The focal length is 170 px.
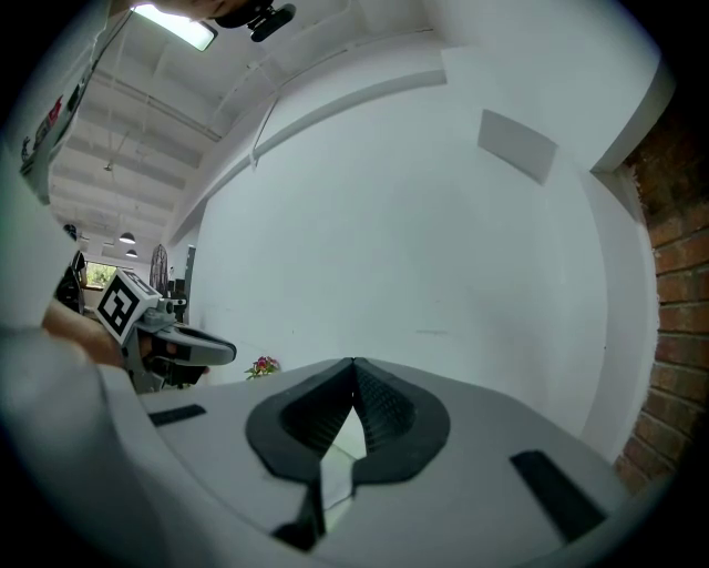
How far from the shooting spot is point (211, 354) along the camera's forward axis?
0.514 ft

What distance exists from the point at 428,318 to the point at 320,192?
616 millimetres

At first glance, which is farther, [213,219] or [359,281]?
[213,219]

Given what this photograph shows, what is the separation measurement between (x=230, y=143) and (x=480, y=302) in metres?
2.49

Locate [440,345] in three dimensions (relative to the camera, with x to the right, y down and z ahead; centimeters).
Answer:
(22.1, 17.1, 38.6)

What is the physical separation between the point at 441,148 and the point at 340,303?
63.2 cm

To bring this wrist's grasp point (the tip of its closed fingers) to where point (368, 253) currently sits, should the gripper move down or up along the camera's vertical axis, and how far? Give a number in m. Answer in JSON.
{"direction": "up", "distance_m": 0.132}

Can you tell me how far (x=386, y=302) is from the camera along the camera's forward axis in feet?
1.53

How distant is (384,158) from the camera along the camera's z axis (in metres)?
0.54

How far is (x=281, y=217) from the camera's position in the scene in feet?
2.38

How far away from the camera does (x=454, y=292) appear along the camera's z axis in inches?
15.41

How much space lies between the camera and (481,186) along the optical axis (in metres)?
0.38

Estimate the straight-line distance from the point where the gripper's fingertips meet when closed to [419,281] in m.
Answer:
0.38

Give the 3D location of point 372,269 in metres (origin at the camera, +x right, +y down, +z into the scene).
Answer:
(0.055, -0.030, 0.499)

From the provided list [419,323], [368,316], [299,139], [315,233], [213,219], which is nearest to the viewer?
[419,323]

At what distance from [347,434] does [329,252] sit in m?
0.60

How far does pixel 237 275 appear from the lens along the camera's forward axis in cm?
83.6

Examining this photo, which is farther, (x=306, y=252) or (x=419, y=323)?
(x=306, y=252)

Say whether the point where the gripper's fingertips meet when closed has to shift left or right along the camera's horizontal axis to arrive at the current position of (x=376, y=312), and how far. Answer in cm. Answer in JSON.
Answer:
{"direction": "right", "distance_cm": 7.0}

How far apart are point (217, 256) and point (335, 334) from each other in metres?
1.12

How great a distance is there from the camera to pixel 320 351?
53.6 centimetres

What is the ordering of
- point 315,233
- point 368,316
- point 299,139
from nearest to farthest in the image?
point 368,316, point 315,233, point 299,139

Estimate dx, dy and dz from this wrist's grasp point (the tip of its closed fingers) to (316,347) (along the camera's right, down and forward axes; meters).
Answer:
(-0.125, 0.184, 0.438)

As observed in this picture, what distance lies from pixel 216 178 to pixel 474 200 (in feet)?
6.90

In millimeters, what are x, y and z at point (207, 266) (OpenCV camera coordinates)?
(-1197, -99, 1107)

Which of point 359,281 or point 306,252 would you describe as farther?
point 306,252

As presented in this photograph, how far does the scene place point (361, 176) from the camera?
0.57m
